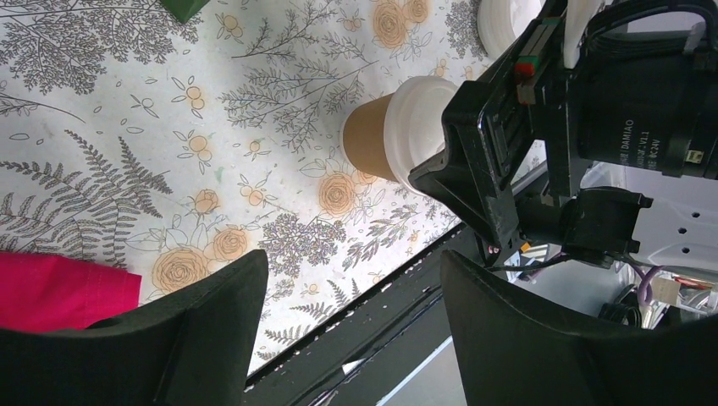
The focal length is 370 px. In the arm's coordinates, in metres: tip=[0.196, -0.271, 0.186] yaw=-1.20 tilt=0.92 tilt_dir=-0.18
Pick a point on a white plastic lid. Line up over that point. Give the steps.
White plastic lid: at (425, 93)
Where the gripper would land: (235, 206)
Error right in the image ~ 0.104 m
Error up in the image ~ 0.083 m
Image right, in the arm's axes = (cos(yaw), sin(yaw)) = (cos(-1.20), sin(-1.20)) = (0.362, -0.932)
Image up, in the arm's axes = (-sin(yaw), cos(yaw)) = (0.932, 0.362)
Move = error right * image right + error up * image up = 0.104 * (0.362, -0.932) + 0.083 * (0.932, 0.362) = (0.115, -0.067) m
Goal = tip + move = (0.196, -0.271) + (0.115, -0.067) = (0.311, -0.338) m
Length of the move = sqrt(0.115**2 + (-0.067)**2) = 0.133 m
Lined up before moving (within 0.02 m)? 0.133 >= 0.02, so no
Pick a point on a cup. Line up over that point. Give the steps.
Cup: at (392, 131)
Where the gripper would land: (235, 206)
Error right in the image ~ 0.080 m
Error up in the image ~ 0.057 m
Image right, in the arm's axes = (cos(yaw), sin(yaw)) = (cos(-1.20), sin(-1.20)) = (0.362, -0.932)
Image up, in the arm's axes = (-sin(yaw), cos(yaw)) = (0.932, 0.362)
Move = error right * image right + error up * image up = 0.080 * (0.362, -0.932) + 0.057 * (0.932, 0.362) = (0.082, -0.054) m
Goal = tip + move = (0.196, -0.271) + (0.082, -0.054) = (0.278, -0.325) m
Length of the move = sqrt(0.082**2 + (-0.054)**2) = 0.098 m
Lined up before moving (within 0.02 m)? 0.098 >= 0.02, so no
